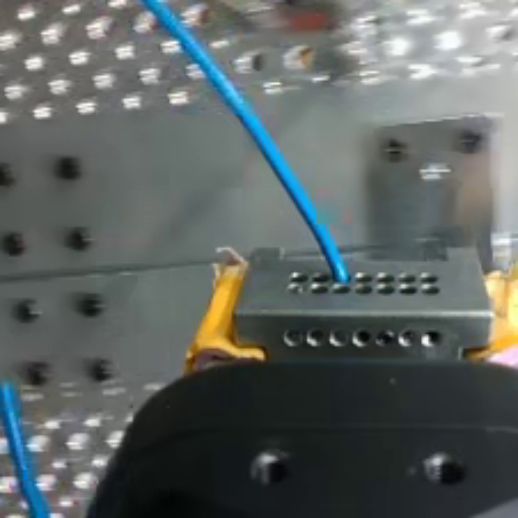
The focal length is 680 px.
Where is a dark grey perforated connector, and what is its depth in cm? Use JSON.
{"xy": [358, 296], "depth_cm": 11.7}
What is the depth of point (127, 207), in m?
0.298
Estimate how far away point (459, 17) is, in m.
0.269
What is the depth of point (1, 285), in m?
0.311
